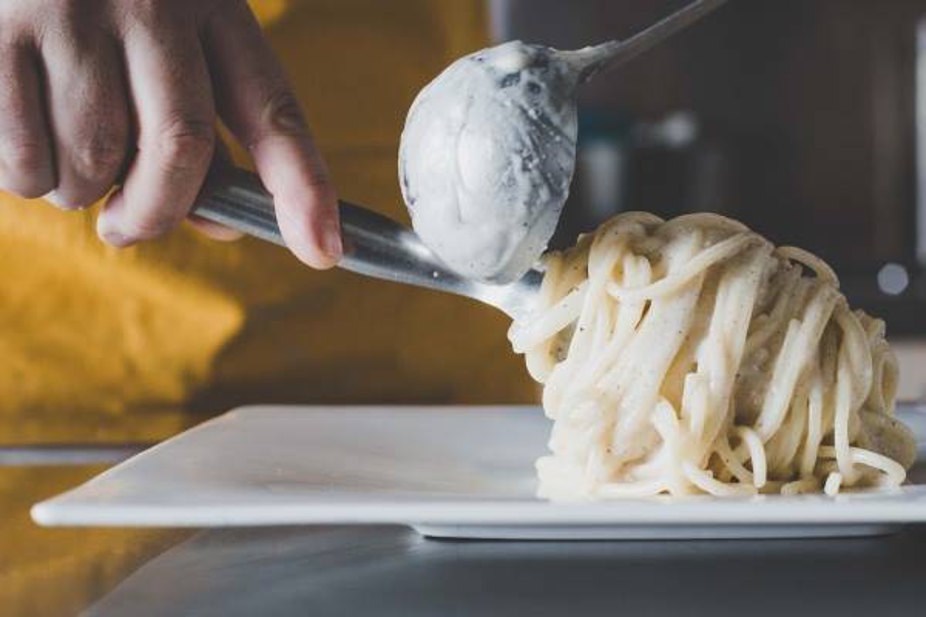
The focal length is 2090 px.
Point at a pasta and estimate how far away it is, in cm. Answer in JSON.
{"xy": [707, 367], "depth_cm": 65.2}
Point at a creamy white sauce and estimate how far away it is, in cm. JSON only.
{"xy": [493, 159], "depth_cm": 60.9}
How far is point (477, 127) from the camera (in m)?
0.610
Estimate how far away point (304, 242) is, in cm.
66.1
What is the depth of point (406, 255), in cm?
67.4
